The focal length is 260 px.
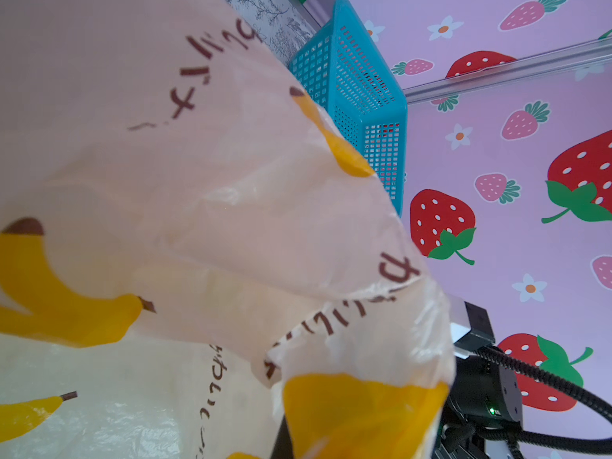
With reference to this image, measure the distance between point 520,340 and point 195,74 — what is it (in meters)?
0.837

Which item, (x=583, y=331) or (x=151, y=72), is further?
(x=583, y=331)

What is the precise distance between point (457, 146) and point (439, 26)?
28.7 cm

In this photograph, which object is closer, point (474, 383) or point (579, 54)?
point (474, 383)

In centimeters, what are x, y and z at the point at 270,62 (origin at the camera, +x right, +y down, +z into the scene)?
(-1.0, -4.3, 7.4)

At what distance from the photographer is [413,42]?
0.579m

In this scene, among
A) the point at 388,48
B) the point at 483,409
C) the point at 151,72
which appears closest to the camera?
the point at 151,72

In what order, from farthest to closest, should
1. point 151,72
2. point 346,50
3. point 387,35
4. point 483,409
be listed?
point 387,35 → point 346,50 → point 483,409 → point 151,72

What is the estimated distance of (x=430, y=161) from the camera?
75.2 centimetres

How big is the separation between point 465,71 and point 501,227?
14.89 inches

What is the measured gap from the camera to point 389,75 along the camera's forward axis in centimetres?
51.0

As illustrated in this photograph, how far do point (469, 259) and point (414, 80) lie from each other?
47.2cm

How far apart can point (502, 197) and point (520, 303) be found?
245 mm

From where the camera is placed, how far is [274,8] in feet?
1.307

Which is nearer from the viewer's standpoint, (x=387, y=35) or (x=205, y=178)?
(x=205, y=178)

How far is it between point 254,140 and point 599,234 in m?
0.807

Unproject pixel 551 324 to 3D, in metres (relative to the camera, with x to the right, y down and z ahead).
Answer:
(0.568, 0.205, 0.595)

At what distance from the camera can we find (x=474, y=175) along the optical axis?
0.689m

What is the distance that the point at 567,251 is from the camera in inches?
22.91

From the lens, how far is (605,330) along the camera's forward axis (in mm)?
544

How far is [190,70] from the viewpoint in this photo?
2.52 inches

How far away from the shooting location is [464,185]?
0.702 m

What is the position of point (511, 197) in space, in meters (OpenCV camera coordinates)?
(0.506, -0.073, 0.642)
